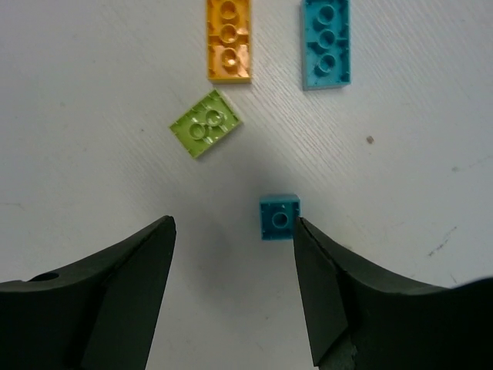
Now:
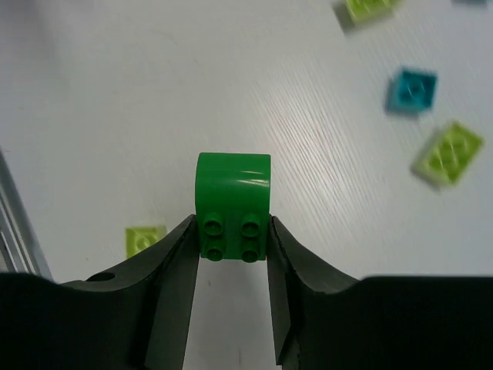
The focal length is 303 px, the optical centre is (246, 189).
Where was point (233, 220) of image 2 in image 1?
moved
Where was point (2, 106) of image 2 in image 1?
out of view
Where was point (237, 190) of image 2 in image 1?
moved
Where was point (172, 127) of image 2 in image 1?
hidden
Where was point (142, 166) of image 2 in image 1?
hidden
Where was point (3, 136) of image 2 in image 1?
out of view
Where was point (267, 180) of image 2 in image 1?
moved
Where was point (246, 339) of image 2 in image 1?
out of view
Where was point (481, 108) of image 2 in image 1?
[363, 208]
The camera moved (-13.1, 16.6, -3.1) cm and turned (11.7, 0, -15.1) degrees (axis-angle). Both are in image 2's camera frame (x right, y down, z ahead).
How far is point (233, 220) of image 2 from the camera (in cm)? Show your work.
Match in image 1: it moved, so can't triangulate
Depth by eye ≈ 13.0 cm
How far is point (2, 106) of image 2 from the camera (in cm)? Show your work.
Match in image 1: out of view, so can't triangulate
Depth by eye ≈ 31.0 cm
